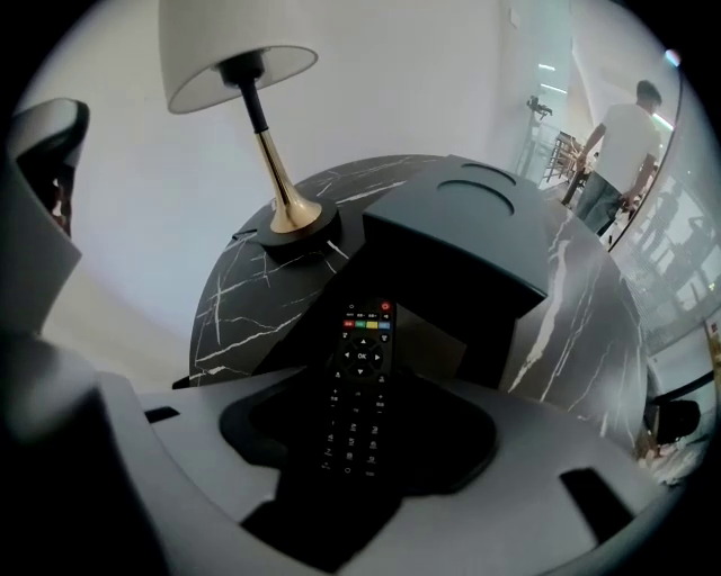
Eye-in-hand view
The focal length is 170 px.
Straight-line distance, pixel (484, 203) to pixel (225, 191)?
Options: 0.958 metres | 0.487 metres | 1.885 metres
0.487 metres
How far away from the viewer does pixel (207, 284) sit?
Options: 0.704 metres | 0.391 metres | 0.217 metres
0.217 metres
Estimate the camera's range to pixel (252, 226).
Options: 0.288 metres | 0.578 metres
0.288 metres
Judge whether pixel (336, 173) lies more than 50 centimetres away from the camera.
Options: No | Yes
No
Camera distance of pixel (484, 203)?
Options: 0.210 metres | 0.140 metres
0.140 metres
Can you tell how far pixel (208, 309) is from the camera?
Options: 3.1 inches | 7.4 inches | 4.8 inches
7.4 inches
